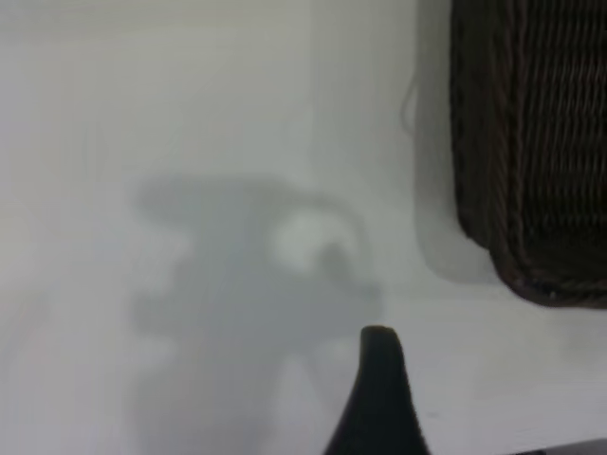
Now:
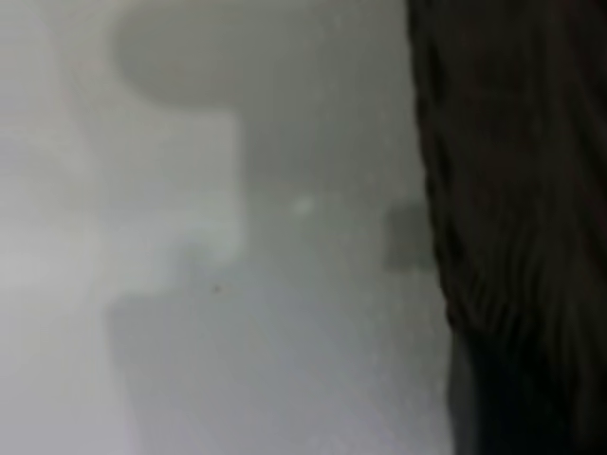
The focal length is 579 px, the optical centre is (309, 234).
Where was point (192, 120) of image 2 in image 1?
[363, 19]
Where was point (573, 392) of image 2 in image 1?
on the gripper
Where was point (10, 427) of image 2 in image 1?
[251, 145]
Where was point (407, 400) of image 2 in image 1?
[438, 175]
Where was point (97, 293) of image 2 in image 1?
[305, 88]
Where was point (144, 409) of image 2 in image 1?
[313, 150]
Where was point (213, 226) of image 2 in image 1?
[362, 68]
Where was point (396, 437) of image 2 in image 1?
[430, 193]
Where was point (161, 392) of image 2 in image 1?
[323, 144]
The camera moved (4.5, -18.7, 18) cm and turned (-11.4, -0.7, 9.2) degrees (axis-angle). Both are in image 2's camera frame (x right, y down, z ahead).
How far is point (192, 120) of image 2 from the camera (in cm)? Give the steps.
In image 1: (363, 19)
Lens distortion: small
Corrected for the turn = (363, 19) rotated by (11.4, 0.7, -9.2) degrees = (327, -132)
Shift in y = -132 − 120 = -252 px
Pixels from centre = -132 − 234 = -366 px
Depth = (focal length × move down − pixels from centre × move ahead) ÷ shift = (579 × (-18.7) − (-366) × 18) ÷ (-252) = (-10827.3 − (-6588)) ÷ (-252) = -4239.3 ÷ (-252) = 16.8 cm
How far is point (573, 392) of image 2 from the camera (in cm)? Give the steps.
In image 1: it moves with the camera, so can't triangulate
Estimated depth ≈ 11.0 cm
